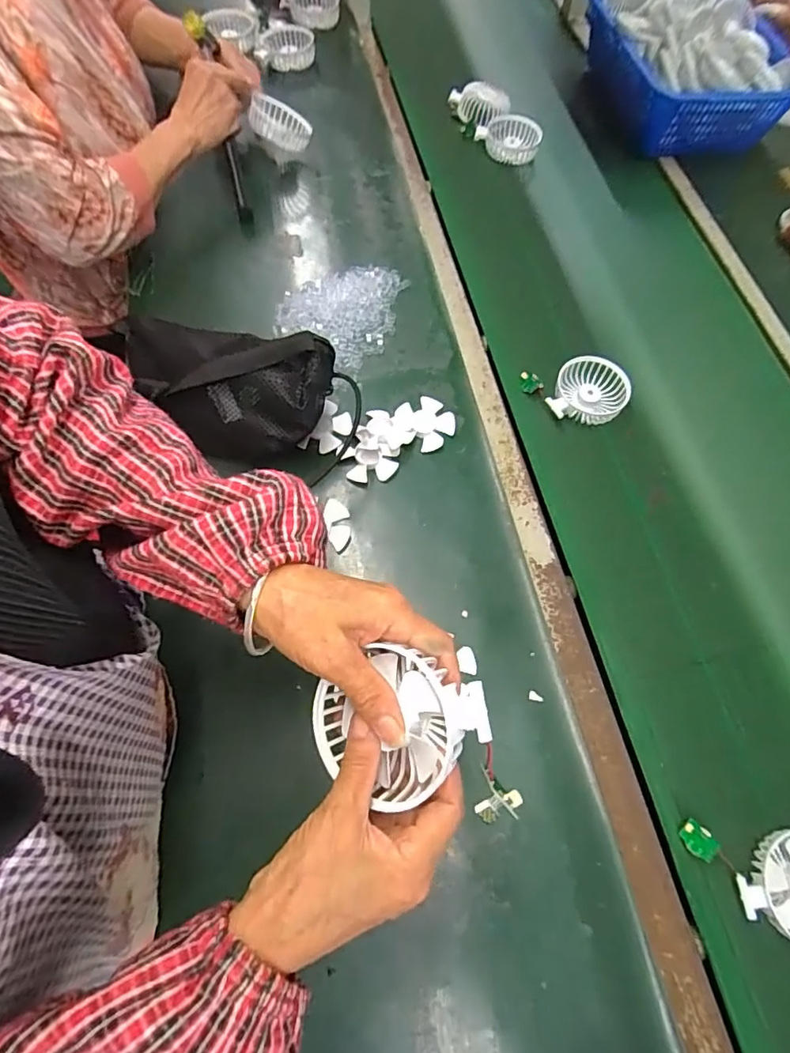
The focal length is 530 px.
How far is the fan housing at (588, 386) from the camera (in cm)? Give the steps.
Opposite edges: (544, 399), (630, 399)
Actual size ≈ 10.7 cm
Size in the image = 630 - 544 = 86 px
Depth = focal length · actual size / size in the image = 530 · 10.7 / 86 = 65.9 cm
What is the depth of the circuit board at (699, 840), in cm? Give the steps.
Opposite edges: (680, 827), (717, 856)
Actual size ≈ 4.3 cm
Size in the image = √((717 - 680)² + (856 - 827)²) = 47 px
Depth = focal length · actual size / size in the image = 530 · 4.3 / 47 = 48.5 cm
